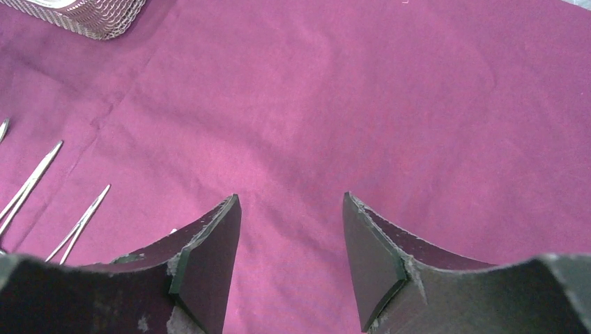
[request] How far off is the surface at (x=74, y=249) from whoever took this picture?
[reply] 28 cm
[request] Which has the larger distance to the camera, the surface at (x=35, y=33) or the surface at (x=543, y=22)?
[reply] the surface at (x=35, y=33)
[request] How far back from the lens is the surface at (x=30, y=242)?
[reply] 28 cm
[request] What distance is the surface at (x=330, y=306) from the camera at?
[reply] 24 cm
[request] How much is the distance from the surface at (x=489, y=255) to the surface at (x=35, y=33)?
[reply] 50 cm
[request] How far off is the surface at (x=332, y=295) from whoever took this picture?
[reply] 25 cm
